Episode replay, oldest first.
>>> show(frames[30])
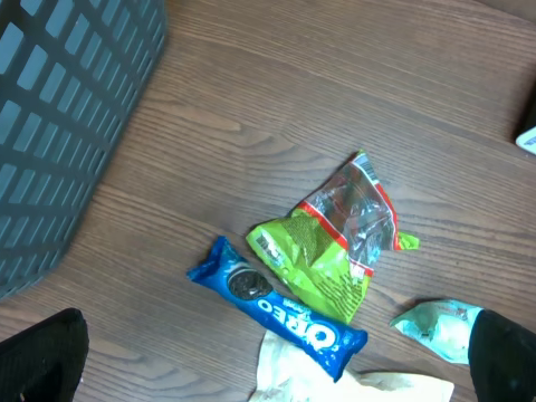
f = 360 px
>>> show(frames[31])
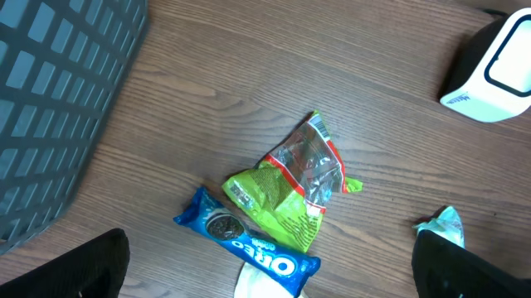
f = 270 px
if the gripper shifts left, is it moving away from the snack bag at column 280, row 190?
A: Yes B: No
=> A
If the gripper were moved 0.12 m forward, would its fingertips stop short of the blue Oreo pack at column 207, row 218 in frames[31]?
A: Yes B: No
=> A
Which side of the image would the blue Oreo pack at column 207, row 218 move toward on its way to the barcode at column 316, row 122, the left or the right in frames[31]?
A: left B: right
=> B
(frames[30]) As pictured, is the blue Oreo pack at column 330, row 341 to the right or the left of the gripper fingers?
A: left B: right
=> B
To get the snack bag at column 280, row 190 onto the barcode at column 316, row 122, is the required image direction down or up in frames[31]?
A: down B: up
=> B
